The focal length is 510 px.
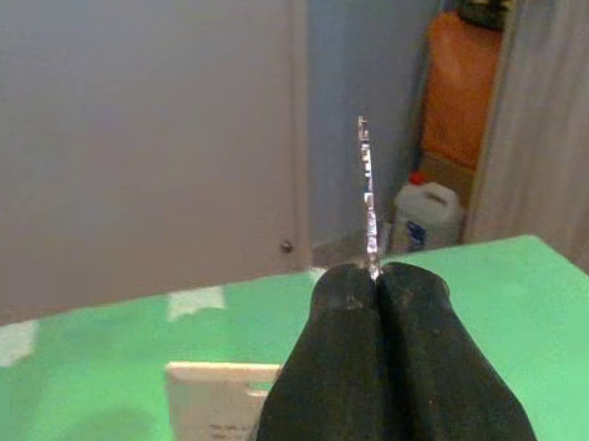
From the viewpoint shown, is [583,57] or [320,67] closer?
[583,57]

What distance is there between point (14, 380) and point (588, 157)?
0.856 meters

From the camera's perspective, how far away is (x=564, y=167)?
2.791ft

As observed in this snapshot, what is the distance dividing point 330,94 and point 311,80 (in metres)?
0.056

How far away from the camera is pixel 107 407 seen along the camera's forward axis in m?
0.349

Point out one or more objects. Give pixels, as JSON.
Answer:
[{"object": "orange container", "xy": [458, 82]}]

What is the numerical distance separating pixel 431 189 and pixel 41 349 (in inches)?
35.02

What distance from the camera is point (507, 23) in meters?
0.874

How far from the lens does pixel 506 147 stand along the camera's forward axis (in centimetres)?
93.1

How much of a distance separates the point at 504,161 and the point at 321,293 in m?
0.950

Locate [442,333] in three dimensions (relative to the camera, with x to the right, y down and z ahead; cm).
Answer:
(2.1, 1.6, 6.9)

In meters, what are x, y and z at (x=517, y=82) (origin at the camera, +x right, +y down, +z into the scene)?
(0.400, -0.247, 0.885)

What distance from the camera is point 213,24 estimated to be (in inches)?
32.82

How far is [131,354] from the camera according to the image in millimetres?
391

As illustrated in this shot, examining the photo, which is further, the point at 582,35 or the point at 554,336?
the point at 582,35

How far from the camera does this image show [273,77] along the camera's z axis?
0.927 meters

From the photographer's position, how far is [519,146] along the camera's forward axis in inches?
35.73

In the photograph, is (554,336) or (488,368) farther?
(554,336)
